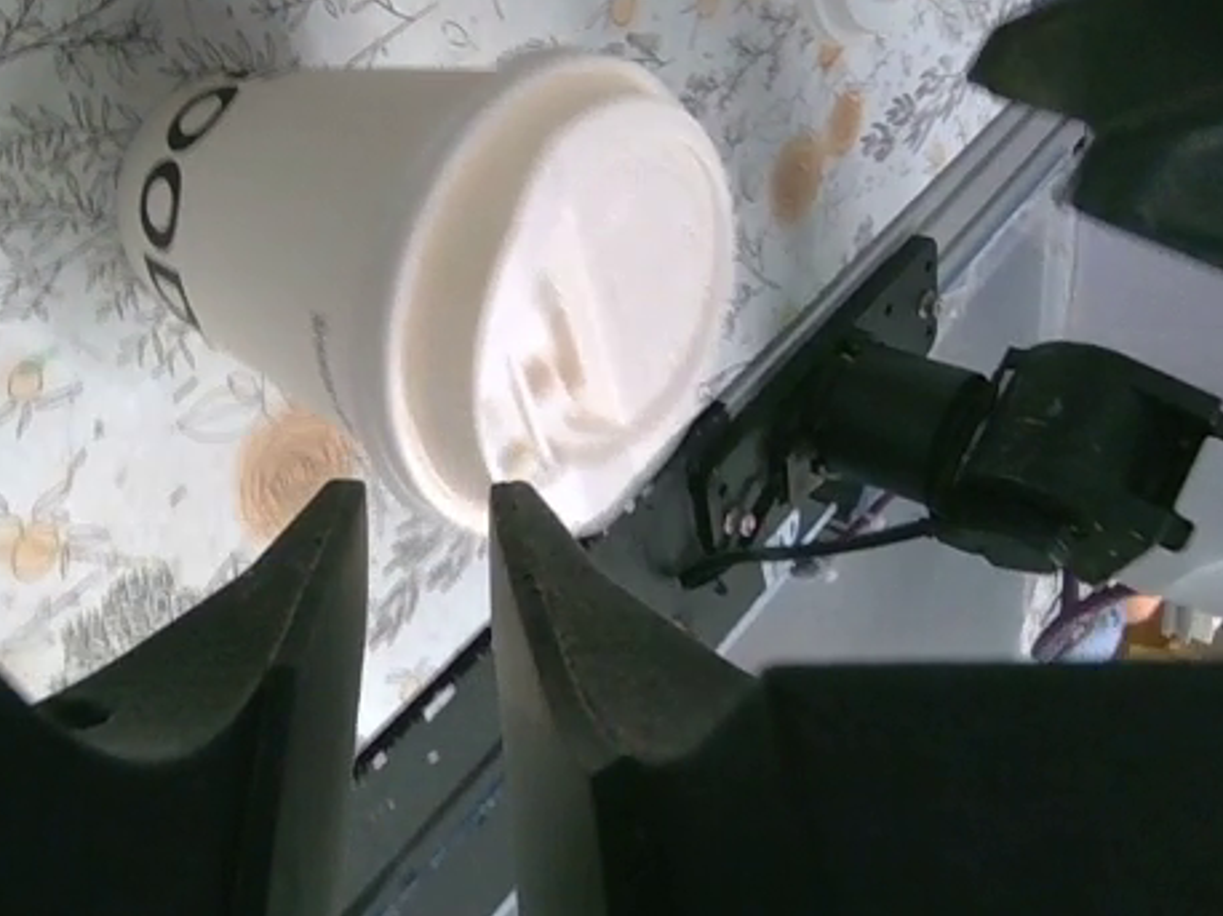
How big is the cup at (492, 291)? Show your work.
Actual span ~ 12.3 cm
Opposite edges: (153, 291), (730, 291)
Apparent span = 730 - 153 = 577 px
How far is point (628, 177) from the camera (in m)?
0.197
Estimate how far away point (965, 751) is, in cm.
3.3
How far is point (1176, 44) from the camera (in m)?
0.203
